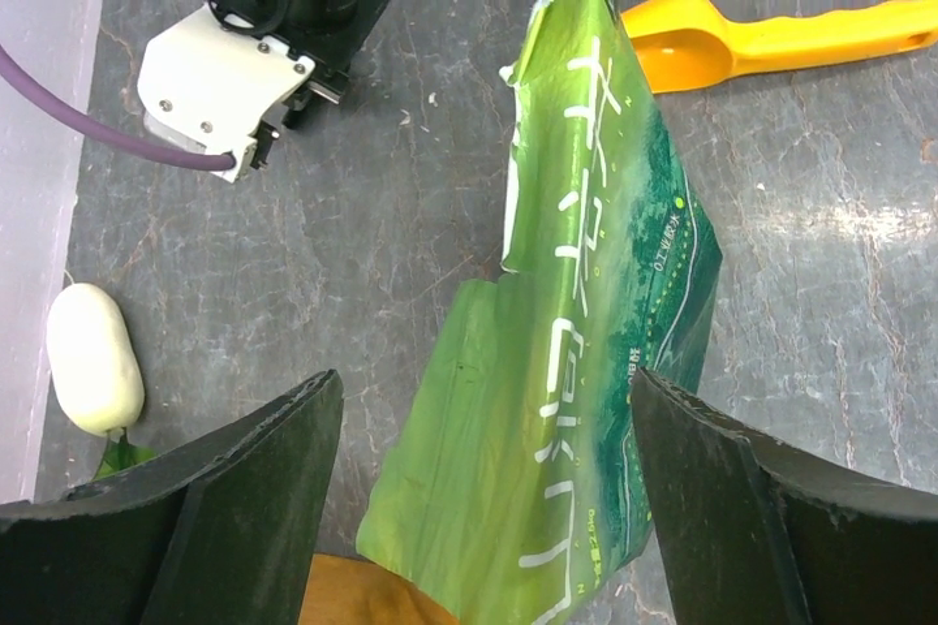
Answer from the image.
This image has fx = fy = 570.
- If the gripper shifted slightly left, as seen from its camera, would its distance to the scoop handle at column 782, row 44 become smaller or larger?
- Larger.
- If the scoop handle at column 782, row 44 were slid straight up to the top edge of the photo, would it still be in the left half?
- No.
